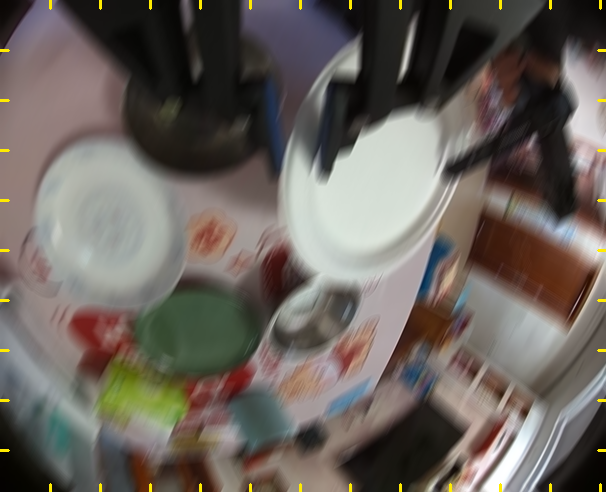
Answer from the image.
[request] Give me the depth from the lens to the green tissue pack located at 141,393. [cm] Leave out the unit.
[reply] 20.0
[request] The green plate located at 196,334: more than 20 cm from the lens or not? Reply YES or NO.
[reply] YES
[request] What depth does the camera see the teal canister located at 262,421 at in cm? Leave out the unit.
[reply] 30.3
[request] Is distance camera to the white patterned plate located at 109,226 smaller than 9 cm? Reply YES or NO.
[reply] NO
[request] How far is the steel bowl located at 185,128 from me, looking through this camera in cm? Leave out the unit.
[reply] 14.5
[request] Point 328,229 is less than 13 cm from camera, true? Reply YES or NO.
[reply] NO
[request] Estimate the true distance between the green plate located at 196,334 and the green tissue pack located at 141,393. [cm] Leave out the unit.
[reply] 13.2
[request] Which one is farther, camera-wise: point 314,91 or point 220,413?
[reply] point 220,413
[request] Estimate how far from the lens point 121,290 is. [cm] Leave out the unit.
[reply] 19.0
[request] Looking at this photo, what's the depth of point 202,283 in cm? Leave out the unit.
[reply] 25.1
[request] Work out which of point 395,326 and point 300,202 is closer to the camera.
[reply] point 300,202
